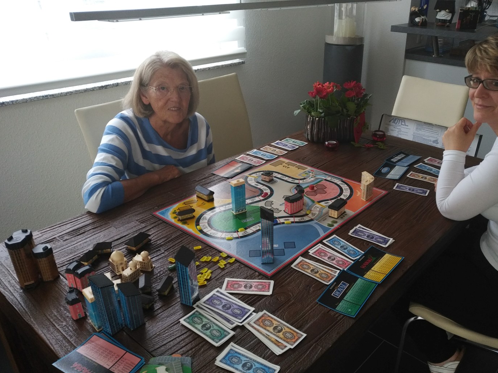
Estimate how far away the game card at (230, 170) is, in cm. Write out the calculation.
Edges: (213, 172), (253, 166)
Actual span ~ 15.4 cm
Span in pixels = sqrt((253 - 213)**2 + (172 - 166)**2) = 40 px
Focal length ~ 410 px
Distance = focal length * actual span / span in pixels = 410 * 15.4 / 40 = 157.8 cm
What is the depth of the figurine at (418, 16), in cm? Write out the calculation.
Edges: (417, 6), (417, 26)
Actual span ~ 14.8 cm
Span in pixels = 26 - 6 = 20 px
Distance = focal length * actual span / span in pixels = 410 * 14.8 / 20 = 303.4 cm
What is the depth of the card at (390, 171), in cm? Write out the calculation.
Edges: (373, 174), (408, 167)
Actual span ~ 13.6 cm
Span in pixels = sqrt((408 - 373)**2 + (174 - 167)**2) = 36 px
Distance = focal length * actual span / span in pixels = 410 * 13.6 / 36 = 154.9 cm
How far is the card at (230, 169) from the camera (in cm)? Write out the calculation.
Edges: (213, 172), (253, 166)
Actual span ~ 15.4 cm
Span in pixels = sqrt((253 - 213)**2 + (172 - 166)**2) = 40 px
Distance = focal length * actual span / span in pixels = 410 * 15.4 / 40 = 157.8 cm
